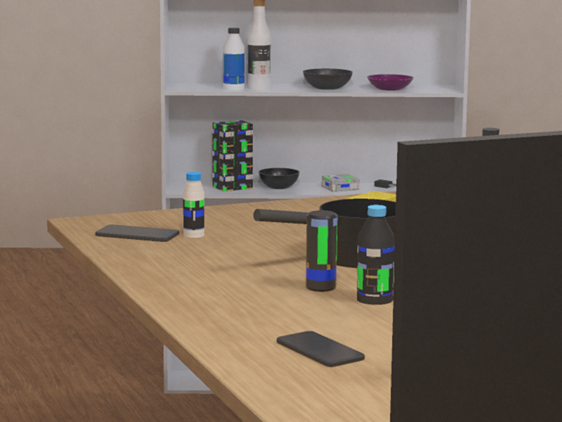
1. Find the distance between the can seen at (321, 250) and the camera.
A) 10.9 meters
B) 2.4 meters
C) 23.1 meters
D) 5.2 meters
B) 2.4 meters
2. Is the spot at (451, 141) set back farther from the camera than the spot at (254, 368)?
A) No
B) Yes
A) No
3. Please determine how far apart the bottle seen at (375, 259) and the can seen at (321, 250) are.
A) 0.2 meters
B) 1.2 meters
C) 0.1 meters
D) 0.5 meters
C) 0.1 meters
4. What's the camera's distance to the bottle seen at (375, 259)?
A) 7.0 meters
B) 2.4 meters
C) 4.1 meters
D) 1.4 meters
B) 2.4 meters
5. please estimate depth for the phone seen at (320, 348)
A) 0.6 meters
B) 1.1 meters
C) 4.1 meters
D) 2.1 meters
D) 2.1 meters
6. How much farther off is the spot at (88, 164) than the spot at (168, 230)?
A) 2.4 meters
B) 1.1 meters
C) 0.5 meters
A) 2.4 meters
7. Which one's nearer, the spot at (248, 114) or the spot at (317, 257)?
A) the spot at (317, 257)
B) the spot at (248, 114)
A) the spot at (317, 257)
